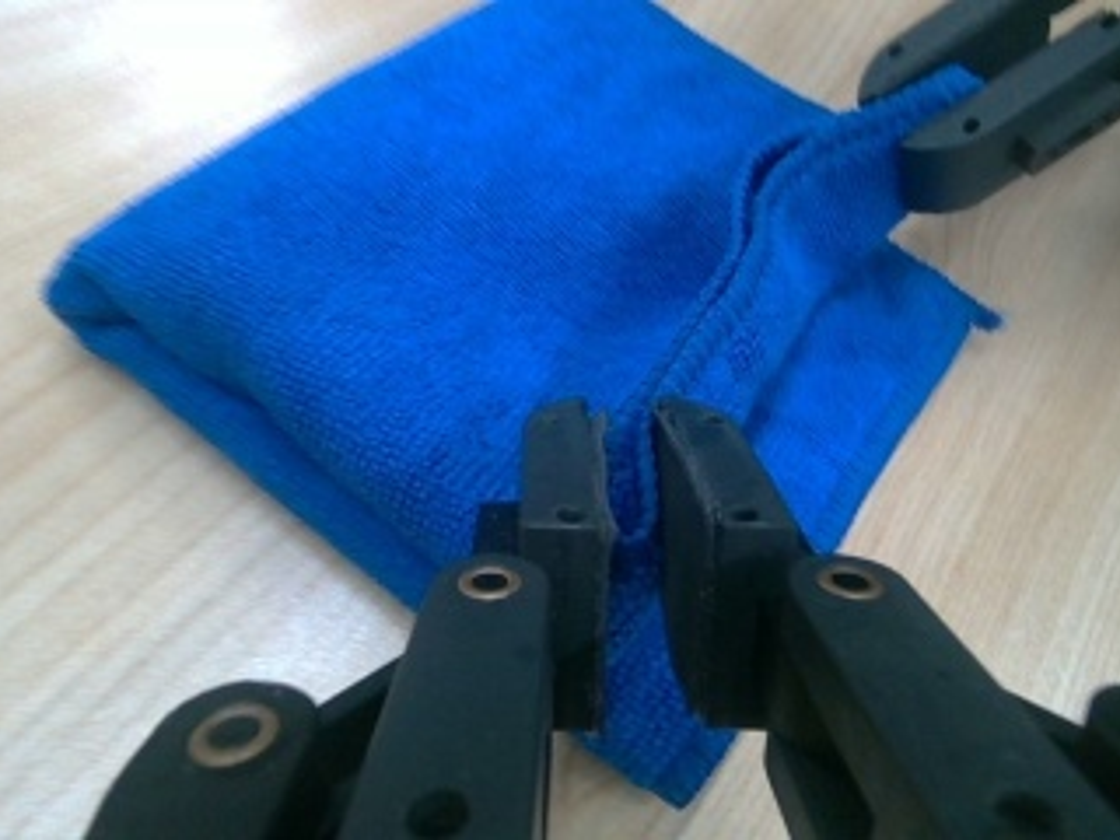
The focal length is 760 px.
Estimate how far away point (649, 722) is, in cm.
10.0
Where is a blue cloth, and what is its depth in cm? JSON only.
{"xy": [554, 218], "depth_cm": 16.2}
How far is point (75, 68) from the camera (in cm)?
18.8
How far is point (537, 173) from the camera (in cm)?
16.7
